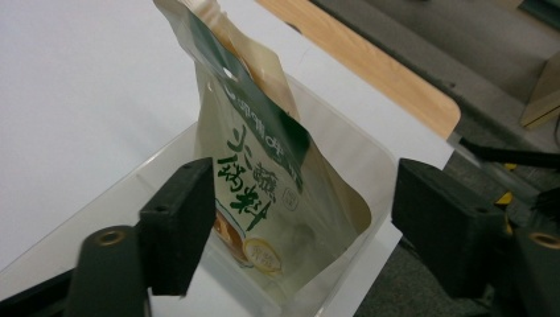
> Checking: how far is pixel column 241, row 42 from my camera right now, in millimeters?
116 millimeters
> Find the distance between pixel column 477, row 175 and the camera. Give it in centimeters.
110.2 centimeters
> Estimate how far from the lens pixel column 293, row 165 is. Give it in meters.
0.107 meters
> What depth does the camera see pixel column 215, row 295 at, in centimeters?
21.5 centimeters
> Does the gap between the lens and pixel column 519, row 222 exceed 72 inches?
no
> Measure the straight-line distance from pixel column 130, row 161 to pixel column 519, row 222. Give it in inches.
51.3 inches
